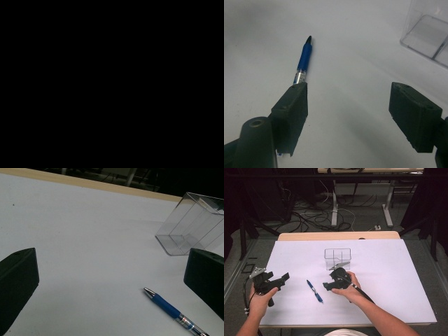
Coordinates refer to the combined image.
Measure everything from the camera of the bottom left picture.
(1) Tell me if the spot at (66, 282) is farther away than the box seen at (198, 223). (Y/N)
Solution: N
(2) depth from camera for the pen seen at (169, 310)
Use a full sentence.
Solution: From where the picture was taken, the pen seen at (169, 310) is about 0.21 metres away.
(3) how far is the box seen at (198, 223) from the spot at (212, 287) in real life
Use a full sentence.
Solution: The spot at (212, 287) and the box seen at (198, 223) sit about 0.20 metres from each other.
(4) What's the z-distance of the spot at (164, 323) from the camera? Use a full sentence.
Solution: From the viewpoint of this photo, the spot at (164, 323) is 0.20 metres away.
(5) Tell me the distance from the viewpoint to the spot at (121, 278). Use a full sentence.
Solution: From where the picture was taken, the spot at (121, 278) is about 0.22 metres away.
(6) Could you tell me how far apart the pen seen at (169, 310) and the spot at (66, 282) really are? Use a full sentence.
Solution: The pen seen at (169, 310) and the spot at (66, 282) sit about 0.14 metres from each other.
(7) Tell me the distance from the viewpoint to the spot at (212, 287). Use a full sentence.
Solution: The photo places the spot at (212, 287) at a depth of 0.08 metres.
